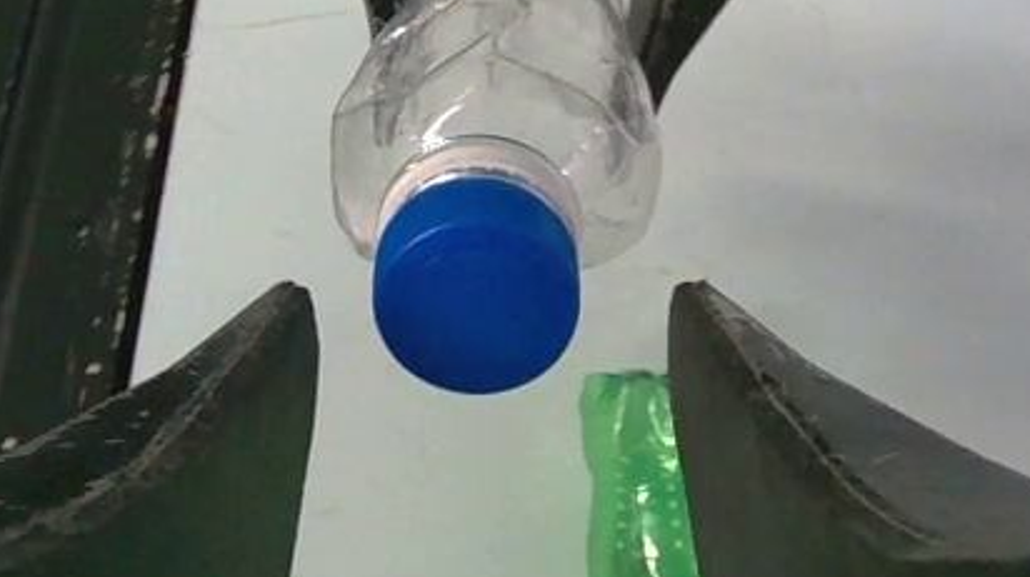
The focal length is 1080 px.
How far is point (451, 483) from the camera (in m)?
0.43
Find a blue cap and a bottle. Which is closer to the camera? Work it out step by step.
Blue cap: pixel (473, 251), depth ≈ 14.4 cm
Bottle: pixel (496, 143), depth ≈ 17.0 cm
Comparison: 14.4 < 17.0
Answer: blue cap
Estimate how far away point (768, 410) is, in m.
0.10
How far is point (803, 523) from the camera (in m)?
0.08
